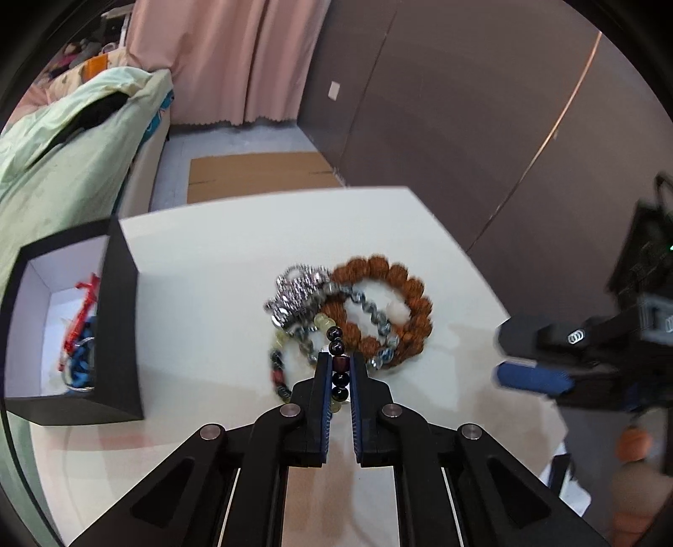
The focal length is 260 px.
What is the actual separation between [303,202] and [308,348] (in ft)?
0.51

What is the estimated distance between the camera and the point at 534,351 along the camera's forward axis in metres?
0.09

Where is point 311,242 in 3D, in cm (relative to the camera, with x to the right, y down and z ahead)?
(-2.3, -4.4, 22.1)

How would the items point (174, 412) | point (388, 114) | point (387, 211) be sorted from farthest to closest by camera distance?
point (388, 114)
point (387, 211)
point (174, 412)

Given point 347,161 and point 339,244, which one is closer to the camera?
point 339,244

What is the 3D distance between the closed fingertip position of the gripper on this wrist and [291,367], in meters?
0.04

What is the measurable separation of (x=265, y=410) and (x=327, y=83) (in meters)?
1.44

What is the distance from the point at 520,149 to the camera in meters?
0.41

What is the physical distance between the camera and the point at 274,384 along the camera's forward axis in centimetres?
14.6

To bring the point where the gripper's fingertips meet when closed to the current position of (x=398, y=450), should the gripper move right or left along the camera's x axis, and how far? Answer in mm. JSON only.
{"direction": "right", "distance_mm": 18}

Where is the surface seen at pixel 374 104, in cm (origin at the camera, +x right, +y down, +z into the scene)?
(13.5, -71.8, 79.0)

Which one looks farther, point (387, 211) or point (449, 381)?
point (387, 211)

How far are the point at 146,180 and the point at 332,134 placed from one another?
2.853 ft

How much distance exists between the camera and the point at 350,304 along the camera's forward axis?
194 millimetres

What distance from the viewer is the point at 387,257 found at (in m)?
0.23

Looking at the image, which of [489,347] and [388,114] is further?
[388,114]

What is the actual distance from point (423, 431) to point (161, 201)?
1084mm

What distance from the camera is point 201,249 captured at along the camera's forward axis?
0.19m

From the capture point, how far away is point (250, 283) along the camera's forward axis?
0.598ft

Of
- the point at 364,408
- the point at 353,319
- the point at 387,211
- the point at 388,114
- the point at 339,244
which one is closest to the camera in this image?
the point at 364,408

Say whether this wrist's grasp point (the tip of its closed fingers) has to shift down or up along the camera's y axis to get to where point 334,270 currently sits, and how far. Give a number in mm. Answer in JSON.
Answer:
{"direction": "up", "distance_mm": 51}

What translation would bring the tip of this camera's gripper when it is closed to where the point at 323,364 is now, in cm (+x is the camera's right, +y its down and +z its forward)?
(-0.6, -0.4, -2.2)

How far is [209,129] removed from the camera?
119.8 centimetres

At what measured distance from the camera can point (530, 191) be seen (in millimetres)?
424

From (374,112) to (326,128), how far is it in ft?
1.35

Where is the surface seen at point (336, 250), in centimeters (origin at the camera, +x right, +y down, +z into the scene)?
(-0.2, -3.7, 22.3)
